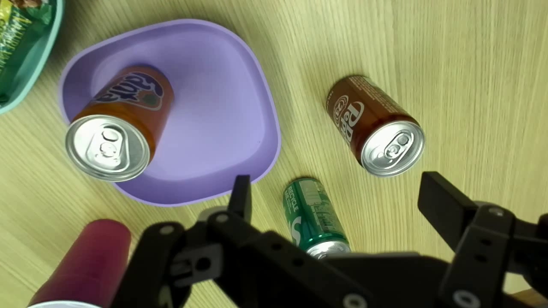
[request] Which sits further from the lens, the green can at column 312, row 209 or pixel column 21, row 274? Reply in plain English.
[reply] Checking pixel column 21, row 274 against the green can at column 312, row 209, the farther from the camera turns out to be pixel column 21, row 274.
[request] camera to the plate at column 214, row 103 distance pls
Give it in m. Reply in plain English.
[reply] The estimated depth of the plate at column 214, row 103 from the camera is 0.319 meters.
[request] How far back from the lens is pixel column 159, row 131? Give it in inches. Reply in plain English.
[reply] Along the camera's viewing axis, pixel column 159, row 131 is 9.4 inches out.
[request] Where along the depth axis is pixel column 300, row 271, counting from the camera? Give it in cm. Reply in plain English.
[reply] Measured from the camera, pixel column 300, row 271 is 7.8 centimeters away.
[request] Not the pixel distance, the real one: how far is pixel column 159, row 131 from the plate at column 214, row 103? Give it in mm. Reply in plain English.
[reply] distance from pixel column 159, row 131 to the plate at column 214, row 103 is roughly 91 millimeters
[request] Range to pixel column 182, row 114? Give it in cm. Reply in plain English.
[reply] The range from the camera to pixel column 182, row 114 is 32.0 centimeters.
